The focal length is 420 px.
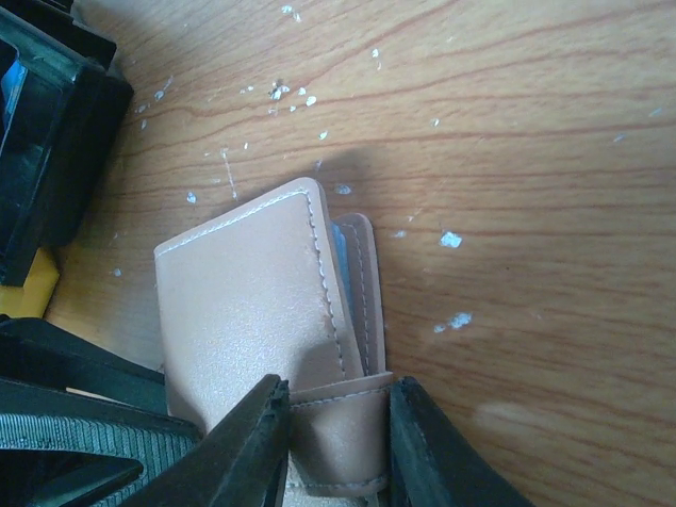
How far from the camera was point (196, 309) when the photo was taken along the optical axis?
0.117 metres

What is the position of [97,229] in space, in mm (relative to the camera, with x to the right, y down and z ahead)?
(-128, -13, 220)

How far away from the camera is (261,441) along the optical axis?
0.065m

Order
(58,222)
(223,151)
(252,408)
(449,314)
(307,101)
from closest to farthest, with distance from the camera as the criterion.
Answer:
(252,408)
(449,314)
(307,101)
(223,151)
(58,222)

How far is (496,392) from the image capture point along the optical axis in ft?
0.278

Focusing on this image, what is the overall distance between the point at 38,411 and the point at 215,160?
95 mm

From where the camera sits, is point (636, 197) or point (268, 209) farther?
point (268, 209)

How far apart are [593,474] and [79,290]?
0.247 m

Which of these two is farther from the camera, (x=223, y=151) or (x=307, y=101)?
(x=223, y=151)

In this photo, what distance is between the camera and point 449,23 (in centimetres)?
9.7

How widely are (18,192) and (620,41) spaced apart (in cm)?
22.6

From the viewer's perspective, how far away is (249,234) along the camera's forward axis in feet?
0.351

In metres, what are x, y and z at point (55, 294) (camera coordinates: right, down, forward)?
(-0.173, 0.025, 0.253)

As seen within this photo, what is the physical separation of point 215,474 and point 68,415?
7.6 cm

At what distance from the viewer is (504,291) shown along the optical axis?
8.5 cm

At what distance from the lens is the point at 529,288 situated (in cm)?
8.2

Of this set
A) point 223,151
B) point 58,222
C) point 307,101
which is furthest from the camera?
point 58,222

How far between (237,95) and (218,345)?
0.090 m

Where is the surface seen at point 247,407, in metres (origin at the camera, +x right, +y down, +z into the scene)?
(-0.016, 0.027, 0.072)

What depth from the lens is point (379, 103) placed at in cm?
10.9

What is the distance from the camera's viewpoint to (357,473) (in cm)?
8.2

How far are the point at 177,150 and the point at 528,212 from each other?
142mm

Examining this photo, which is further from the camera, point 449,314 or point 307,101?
point 307,101
